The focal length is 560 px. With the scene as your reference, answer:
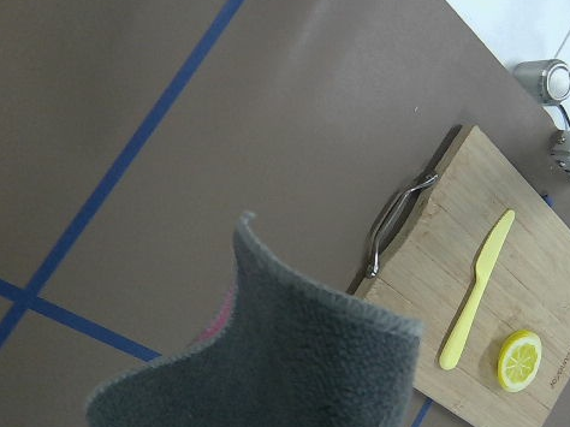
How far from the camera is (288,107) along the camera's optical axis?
45.7 centimetres

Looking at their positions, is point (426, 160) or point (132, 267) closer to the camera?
point (132, 267)

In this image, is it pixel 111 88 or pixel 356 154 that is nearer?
pixel 111 88

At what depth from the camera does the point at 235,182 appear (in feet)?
1.472

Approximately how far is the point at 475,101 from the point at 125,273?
1.188 feet

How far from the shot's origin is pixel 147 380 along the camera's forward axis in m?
0.162

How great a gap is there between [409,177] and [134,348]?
28.4 cm

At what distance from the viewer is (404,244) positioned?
1.688 feet

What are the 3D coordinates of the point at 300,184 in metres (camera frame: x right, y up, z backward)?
(0.013, 0.025, -0.474)

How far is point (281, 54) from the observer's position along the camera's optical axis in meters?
0.446

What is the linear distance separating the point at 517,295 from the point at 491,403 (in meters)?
0.123

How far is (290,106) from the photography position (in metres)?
0.457

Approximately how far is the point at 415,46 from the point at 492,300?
0.274m

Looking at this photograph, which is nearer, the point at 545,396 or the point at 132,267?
the point at 132,267

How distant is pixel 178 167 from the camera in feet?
1.400

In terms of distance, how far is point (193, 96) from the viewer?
42.2 cm

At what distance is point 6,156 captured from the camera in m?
0.376

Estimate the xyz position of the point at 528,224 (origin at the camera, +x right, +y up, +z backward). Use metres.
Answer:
(0.258, -0.011, -0.584)

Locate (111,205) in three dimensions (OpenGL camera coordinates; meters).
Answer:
(-0.126, 0.006, -0.410)

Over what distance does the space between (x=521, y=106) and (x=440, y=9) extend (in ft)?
0.470

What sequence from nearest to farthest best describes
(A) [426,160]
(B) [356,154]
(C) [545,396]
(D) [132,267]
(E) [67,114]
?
(E) [67,114] < (D) [132,267] < (B) [356,154] < (A) [426,160] < (C) [545,396]

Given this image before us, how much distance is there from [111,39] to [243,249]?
1.007ft

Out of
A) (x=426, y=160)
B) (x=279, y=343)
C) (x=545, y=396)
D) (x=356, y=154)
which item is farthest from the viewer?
(x=545, y=396)
